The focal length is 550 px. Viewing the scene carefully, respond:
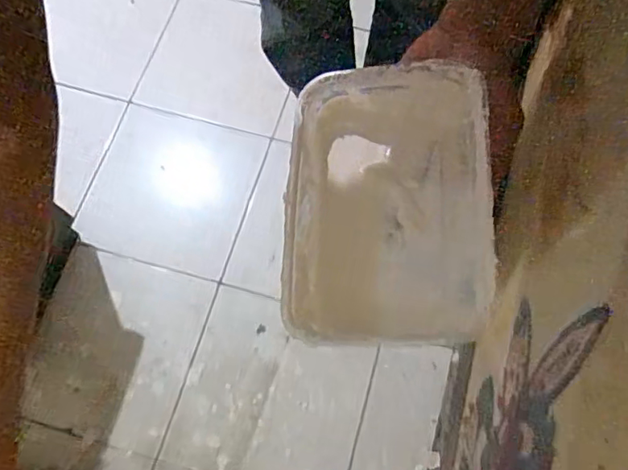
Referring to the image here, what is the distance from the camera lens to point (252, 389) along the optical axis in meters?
0.908

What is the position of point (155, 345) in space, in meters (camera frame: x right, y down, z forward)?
(-0.265, 0.185, 0.948)

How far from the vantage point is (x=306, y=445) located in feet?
2.904

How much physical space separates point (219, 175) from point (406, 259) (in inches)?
30.58

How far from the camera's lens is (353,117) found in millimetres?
364

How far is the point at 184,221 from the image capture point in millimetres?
1031

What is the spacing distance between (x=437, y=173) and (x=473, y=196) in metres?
0.028

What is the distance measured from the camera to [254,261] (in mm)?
969

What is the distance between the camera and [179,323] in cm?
96.2

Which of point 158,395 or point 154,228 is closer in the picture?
point 158,395

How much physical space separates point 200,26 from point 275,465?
2.881 feet

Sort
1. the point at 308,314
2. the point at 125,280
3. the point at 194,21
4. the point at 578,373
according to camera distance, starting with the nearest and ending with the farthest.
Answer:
the point at 308,314
the point at 578,373
the point at 125,280
the point at 194,21

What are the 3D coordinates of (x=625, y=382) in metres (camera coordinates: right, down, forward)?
(0.210, 0.100, 0.366)

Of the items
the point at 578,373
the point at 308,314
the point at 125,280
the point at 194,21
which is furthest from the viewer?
the point at 194,21

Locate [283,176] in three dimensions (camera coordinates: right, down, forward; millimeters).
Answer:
(-56, -107, 1012)

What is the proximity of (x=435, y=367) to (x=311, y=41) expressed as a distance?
1.766 ft

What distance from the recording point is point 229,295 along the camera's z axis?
96.1cm

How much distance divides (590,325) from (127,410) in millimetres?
732

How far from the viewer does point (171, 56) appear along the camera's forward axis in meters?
1.155

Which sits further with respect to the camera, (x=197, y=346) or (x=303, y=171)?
(x=197, y=346)

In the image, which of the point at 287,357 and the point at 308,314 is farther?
the point at 287,357

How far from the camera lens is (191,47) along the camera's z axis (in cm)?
116.8

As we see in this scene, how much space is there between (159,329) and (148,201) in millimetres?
248
